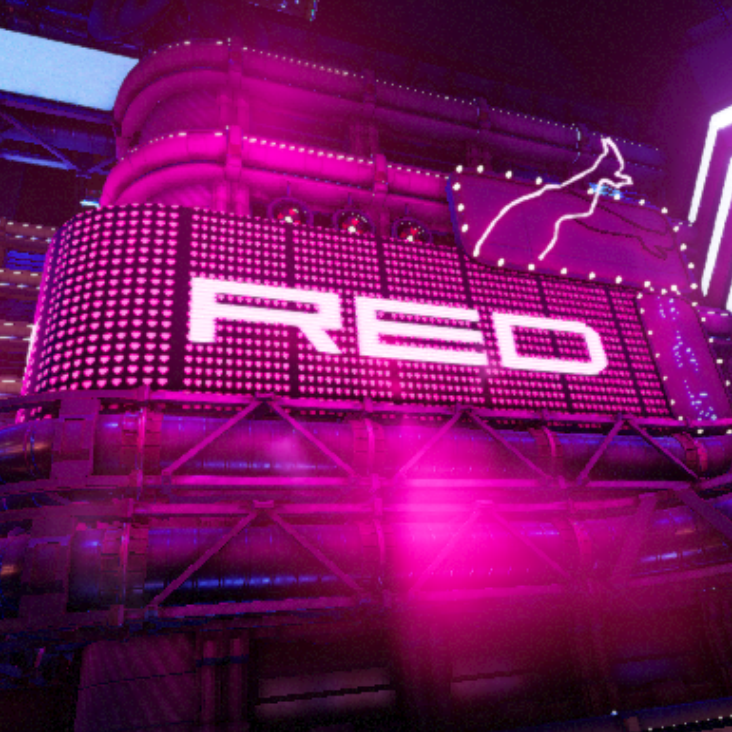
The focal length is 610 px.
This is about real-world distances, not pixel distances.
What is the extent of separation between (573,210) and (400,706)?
59.8 ft

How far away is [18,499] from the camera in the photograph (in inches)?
563

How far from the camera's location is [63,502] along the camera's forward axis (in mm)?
13112

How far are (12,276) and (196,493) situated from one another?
140 feet

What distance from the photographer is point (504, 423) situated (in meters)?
17.4

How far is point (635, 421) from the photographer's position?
1698 centimetres

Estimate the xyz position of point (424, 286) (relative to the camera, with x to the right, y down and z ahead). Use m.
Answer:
(1.92, -2.44, 19.18)

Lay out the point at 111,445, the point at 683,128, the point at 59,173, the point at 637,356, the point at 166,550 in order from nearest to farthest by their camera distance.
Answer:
the point at 166,550
the point at 111,445
the point at 637,356
the point at 683,128
the point at 59,173

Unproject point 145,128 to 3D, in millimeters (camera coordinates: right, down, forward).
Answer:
(-8194, -8852, 24101)

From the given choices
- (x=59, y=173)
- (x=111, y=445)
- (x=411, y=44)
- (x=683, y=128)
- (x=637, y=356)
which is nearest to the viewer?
(x=111, y=445)

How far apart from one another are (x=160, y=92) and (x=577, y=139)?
1739 cm

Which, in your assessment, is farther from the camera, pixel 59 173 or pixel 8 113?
pixel 59 173

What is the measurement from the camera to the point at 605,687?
1579 cm

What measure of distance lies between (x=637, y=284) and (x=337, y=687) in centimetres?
1704

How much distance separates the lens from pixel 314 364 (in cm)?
1662

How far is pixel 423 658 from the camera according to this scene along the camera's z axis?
49.6 ft

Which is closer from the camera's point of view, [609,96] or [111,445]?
[111,445]

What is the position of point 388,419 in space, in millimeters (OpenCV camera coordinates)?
(680, 1498, 16490)

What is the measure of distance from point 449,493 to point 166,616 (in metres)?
7.32

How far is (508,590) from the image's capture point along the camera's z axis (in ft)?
42.7

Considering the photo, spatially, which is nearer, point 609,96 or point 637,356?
point 637,356

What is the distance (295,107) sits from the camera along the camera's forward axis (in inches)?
958

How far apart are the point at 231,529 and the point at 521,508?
6694 millimetres
